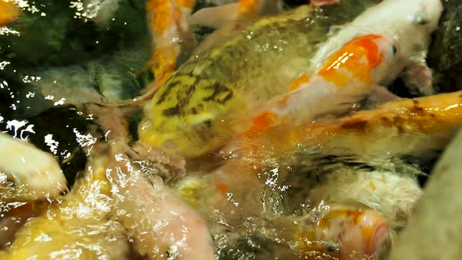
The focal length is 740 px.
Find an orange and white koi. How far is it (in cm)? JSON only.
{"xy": [333, 83], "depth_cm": 112.0}
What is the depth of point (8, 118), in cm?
108.8
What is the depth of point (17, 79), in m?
1.160
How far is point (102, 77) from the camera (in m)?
1.219
